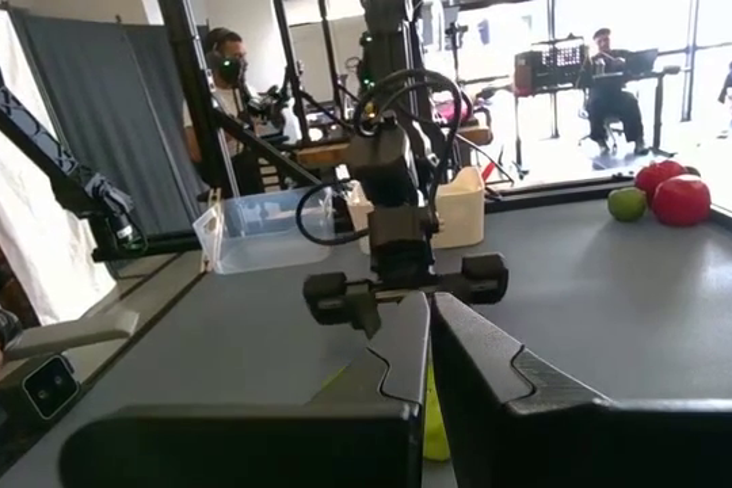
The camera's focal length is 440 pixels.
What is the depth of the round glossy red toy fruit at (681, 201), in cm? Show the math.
Physical size ≈ 6.5 cm
Edges: (681, 175), (681, 225)
Size in pixels = 225 - 175 = 50 px
Depth = focal length · physical size / size in pixels = 440 · 6.5 / 50 = 57.2 cm
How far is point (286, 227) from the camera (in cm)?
74.6
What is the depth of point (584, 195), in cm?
72.2
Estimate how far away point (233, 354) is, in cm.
46.1
